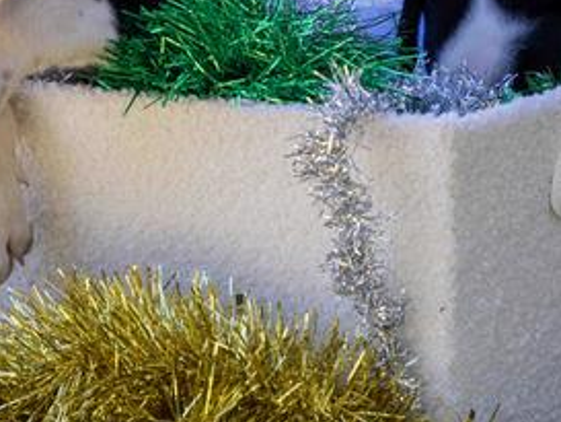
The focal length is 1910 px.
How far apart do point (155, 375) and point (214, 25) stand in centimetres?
50

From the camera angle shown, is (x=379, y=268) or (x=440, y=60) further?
(x=440, y=60)

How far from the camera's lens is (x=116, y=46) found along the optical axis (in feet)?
9.12

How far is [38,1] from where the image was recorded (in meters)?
2.82

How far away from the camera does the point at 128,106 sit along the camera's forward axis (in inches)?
107

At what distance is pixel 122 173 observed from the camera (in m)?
2.79

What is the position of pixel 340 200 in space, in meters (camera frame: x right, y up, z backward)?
(0.08, 0.01, -2.49)

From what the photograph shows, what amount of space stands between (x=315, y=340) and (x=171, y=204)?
0.30 m

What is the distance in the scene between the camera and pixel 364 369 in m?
2.51

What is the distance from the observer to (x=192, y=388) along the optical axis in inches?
98.4

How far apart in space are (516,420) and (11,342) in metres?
0.71

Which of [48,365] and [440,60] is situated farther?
[440,60]

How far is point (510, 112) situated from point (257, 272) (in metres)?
0.46

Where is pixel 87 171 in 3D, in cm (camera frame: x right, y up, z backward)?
(-29, 6, -284)

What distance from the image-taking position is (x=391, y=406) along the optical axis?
253 centimetres

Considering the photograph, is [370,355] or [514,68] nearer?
[370,355]

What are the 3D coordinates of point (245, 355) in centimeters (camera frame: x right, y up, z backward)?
(-4, -19, -248)

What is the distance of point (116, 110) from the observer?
2757 mm

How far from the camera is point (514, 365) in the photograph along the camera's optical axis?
2643 millimetres

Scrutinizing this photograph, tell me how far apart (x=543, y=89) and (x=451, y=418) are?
1.54 ft

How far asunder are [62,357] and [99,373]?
0.06 metres
